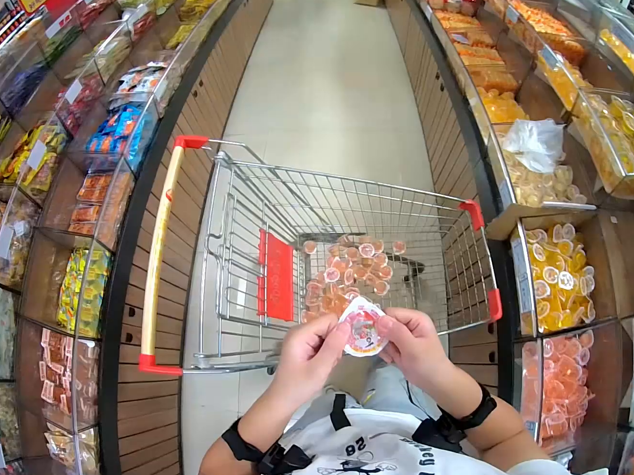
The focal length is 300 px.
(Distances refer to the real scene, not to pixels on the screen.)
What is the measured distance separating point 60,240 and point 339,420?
1.10 meters

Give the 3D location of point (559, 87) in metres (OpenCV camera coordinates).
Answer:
(0.810, -0.495, 0.638)

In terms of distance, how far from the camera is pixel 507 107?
0.89m

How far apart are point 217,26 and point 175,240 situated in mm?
1350

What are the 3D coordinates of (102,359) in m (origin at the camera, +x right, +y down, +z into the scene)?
(-0.693, 0.401, 0.710)

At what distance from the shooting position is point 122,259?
2.859ft

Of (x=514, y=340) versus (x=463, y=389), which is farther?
(x=514, y=340)

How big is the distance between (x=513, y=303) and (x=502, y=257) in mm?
146

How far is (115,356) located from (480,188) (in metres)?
1.38

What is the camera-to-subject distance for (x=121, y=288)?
84.1cm

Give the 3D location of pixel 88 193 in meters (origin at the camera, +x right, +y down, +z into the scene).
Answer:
(-0.857, -0.158, 0.860)

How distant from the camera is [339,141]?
65.69 inches

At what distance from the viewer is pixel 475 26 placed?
3.487 feet

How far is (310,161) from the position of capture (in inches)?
64.26

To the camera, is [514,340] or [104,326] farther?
[104,326]

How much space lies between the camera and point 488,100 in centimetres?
93.0

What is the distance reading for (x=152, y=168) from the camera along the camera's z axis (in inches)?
41.12

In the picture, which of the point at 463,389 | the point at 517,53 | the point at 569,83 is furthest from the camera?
the point at 517,53

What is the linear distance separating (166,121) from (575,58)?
174.8 cm

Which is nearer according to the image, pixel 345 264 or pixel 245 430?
pixel 245 430

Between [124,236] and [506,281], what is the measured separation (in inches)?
49.75

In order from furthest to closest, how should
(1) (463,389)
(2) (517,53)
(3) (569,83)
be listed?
(2) (517,53) → (3) (569,83) → (1) (463,389)

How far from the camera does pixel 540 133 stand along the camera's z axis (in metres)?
0.66
